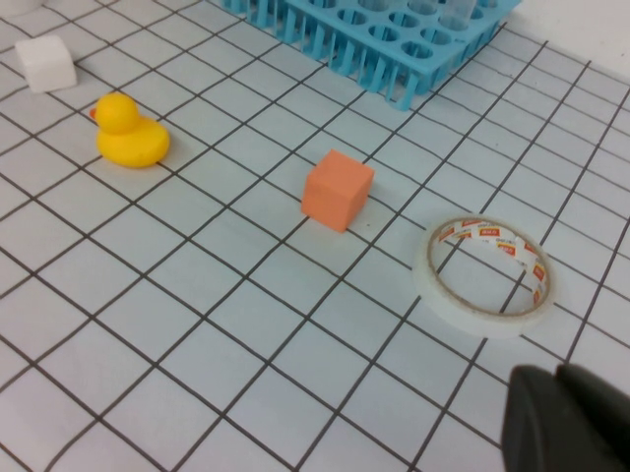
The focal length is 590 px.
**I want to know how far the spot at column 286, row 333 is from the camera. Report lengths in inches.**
Estimated at 14.4 in.

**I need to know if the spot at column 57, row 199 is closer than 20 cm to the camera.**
No.

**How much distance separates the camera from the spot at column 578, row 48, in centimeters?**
Somewhere near 62.9 cm.

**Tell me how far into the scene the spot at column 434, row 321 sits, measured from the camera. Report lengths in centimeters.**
About 38.9 cm from the camera.

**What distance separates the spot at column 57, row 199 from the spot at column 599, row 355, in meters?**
Approximately 0.375 m.

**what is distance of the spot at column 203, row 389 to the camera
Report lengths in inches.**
Estimated at 13.2 in.

